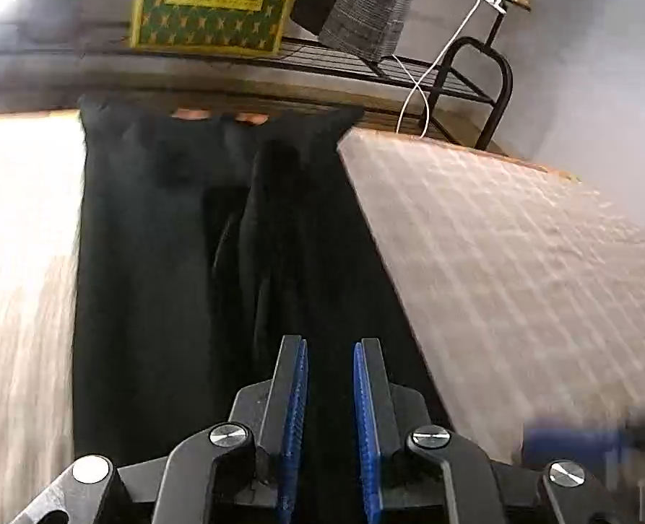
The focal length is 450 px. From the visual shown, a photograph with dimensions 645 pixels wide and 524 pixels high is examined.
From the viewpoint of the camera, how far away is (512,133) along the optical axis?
157.0 centimetres

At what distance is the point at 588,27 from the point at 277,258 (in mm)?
1473

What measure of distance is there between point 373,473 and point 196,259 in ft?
0.913

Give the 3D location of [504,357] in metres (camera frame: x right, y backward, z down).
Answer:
(0.167, -0.378, 0.090)

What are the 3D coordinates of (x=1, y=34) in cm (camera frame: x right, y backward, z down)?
(-78.7, -76.0, -54.0)

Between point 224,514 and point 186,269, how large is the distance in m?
0.269

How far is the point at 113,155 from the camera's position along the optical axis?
388 millimetres

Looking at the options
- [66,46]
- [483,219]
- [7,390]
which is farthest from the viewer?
[66,46]

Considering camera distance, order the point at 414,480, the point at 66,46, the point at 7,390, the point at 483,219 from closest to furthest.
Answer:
the point at 414,480 → the point at 7,390 → the point at 483,219 → the point at 66,46

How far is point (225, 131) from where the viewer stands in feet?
1.514

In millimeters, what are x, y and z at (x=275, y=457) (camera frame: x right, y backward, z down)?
(-9, -80, 38)

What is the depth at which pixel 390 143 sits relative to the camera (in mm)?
595

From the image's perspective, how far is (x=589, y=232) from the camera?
0.602 metres

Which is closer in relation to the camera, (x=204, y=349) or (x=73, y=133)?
(x=204, y=349)

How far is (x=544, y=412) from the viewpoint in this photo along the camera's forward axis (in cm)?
34.1

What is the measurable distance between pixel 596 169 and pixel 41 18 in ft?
5.317

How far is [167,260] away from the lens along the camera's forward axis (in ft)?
1.056

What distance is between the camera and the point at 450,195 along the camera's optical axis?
545 mm

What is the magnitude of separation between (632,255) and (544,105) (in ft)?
3.351

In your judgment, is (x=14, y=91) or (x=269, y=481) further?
(x=14, y=91)

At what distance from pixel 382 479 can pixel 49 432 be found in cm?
24.8

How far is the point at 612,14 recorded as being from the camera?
3.456 feet

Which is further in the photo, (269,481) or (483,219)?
(483,219)
